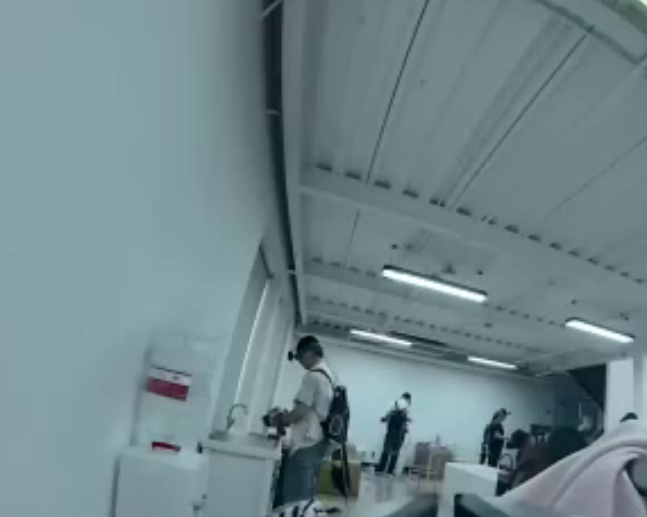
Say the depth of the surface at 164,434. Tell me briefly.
The estimated depth of the surface at 164,434 from the camera is 1.20 m.
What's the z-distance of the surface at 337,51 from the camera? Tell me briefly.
From the viewpoint of this photo, the surface at 337,51 is 1.81 m away.
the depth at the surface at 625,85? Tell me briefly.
The estimated depth of the surface at 625,85 from the camera is 1.22 m.
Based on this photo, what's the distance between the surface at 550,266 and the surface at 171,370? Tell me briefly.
Taking depth into account, the surface at 550,266 and the surface at 171,370 are 2.94 m apart.
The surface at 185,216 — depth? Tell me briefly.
The depth of the surface at 185,216 is 1.49 m.
